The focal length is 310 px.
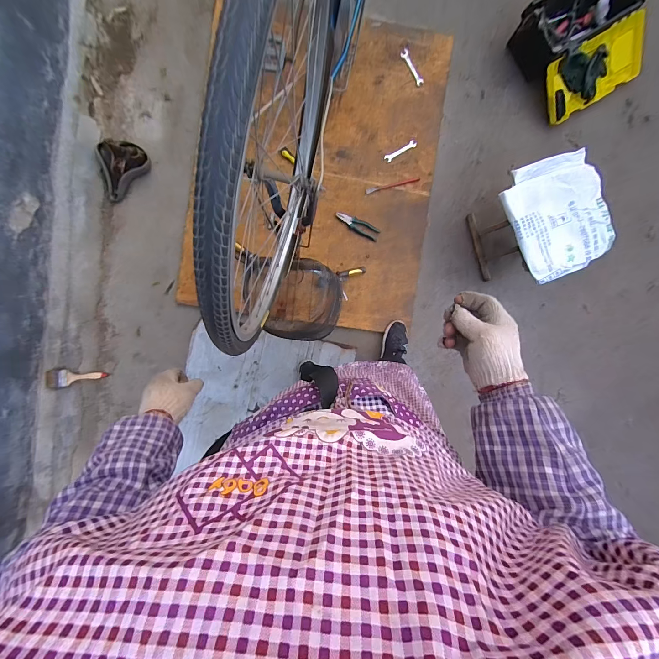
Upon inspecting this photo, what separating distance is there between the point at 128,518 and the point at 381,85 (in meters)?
1.579

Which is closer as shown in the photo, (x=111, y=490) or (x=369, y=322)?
(x=111, y=490)

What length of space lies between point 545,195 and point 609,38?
2.708ft

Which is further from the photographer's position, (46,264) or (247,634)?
(46,264)

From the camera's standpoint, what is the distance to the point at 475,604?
131 mm

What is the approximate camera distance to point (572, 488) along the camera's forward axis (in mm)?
320

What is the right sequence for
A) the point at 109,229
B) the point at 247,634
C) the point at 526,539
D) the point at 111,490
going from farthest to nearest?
the point at 109,229
the point at 111,490
the point at 526,539
the point at 247,634

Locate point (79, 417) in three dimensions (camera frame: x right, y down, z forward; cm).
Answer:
(-94.6, 33.4, 116.7)

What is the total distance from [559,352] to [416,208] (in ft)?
2.933

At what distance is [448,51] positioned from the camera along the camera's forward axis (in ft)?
4.148

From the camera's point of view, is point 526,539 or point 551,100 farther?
point 551,100

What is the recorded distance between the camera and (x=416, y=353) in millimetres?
1339

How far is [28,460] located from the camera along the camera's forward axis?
1.068 meters

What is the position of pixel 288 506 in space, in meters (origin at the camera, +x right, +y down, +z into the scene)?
(-0.022, 0.097, 0.170)

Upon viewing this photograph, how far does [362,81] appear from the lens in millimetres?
1253

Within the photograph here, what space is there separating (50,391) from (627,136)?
2458mm

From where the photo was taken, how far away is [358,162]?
4.173 feet

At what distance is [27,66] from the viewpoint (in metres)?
0.994

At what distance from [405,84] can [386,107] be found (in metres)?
0.125

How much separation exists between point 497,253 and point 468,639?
141.5 cm

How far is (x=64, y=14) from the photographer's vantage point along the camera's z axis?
110.9 cm

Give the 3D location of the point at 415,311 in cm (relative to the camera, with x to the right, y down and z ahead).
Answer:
(37.1, -8.0, 133.1)

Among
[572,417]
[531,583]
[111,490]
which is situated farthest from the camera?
[572,417]
